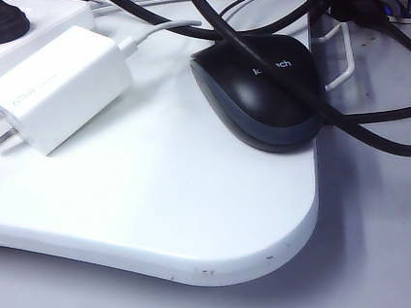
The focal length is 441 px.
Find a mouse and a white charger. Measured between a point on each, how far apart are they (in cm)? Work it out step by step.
Mouse: at (264, 91), depth ≈ 22.3 cm
White charger: at (60, 87), depth ≈ 23.4 cm
Offset across the image ≈ 10.7 cm
Depth offset = 23.4 - 22.3 = 1.1 cm
Distance = sqrt(offset across the image^2 + depth offset^2) = sqrt(10.7^2 + 1.1^2) = 10.8 cm
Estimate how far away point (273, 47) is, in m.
0.24
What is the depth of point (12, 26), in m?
0.30
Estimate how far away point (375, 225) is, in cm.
26.2
